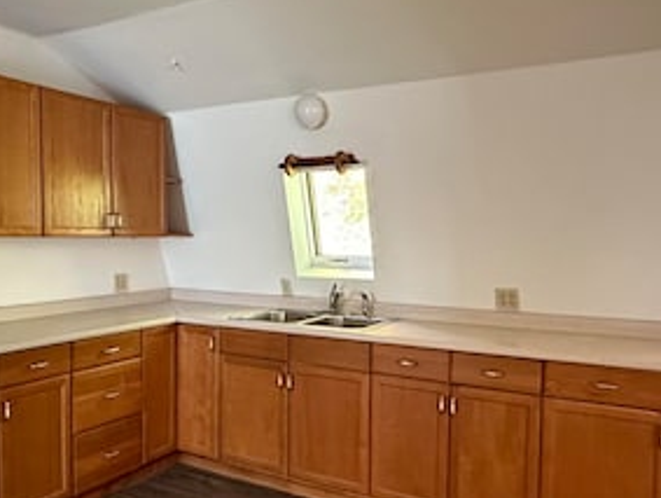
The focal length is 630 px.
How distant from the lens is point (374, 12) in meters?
2.86

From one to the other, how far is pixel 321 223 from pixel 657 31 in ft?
6.77

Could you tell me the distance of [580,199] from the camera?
310cm

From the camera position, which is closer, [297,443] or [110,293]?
[297,443]

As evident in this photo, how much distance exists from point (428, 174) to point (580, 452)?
5.08 feet

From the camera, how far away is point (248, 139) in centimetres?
387

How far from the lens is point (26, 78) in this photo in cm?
347

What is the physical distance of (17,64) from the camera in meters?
3.42

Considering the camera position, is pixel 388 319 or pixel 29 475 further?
pixel 388 319

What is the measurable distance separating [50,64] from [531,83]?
2.68 metres

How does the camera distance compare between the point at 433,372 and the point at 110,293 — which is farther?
the point at 110,293

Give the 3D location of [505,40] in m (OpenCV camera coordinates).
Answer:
(0.77, -0.92, 2.89)

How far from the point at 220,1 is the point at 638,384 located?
2480 mm

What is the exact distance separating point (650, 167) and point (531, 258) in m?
0.68

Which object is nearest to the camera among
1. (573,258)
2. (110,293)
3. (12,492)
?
(12,492)

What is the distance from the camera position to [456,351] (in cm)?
294

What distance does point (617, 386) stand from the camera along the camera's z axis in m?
2.64

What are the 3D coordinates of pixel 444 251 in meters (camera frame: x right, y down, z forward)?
(0.61, 0.02, 3.50)

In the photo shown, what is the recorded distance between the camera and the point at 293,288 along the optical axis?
407 centimetres

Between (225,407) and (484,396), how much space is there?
1503 mm

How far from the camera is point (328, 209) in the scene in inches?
157

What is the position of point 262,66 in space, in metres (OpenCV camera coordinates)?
(-0.38, -0.97, 3.38)

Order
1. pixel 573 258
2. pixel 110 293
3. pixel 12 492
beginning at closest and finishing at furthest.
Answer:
pixel 12 492, pixel 573 258, pixel 110 293
